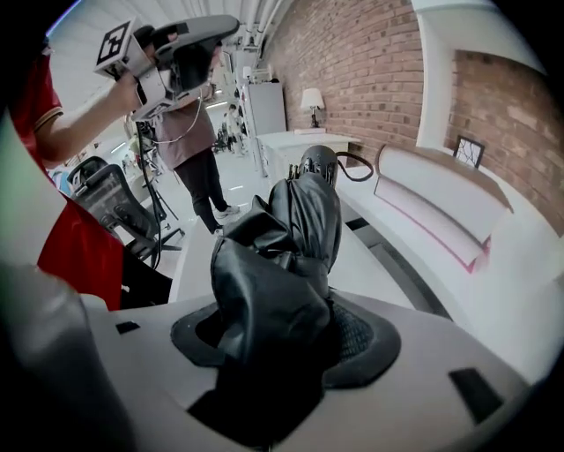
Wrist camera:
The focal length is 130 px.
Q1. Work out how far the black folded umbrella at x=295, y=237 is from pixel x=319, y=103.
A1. 53.5 in

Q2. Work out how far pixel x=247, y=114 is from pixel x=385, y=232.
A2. 91.0 in

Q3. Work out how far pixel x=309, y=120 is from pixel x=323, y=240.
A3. 69.5 in

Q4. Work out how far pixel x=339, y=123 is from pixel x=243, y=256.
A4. 50.4 in

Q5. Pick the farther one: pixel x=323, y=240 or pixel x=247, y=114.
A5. pixel x=247, y=114

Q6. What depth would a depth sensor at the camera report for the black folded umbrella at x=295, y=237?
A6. 4.2 in

